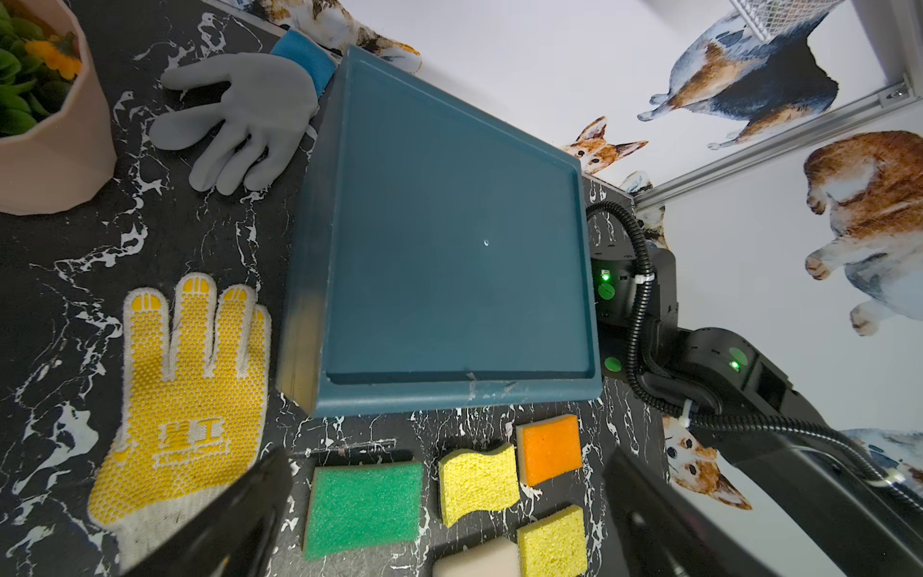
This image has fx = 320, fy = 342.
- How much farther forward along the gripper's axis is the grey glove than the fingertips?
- To be level with the grey glove, the gripper must still advance 11.8 inches.
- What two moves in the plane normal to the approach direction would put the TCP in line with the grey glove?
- Pointing the fingers straight at the grey glove calls for a shift of 8.4 inches left and 3.1 inches up.
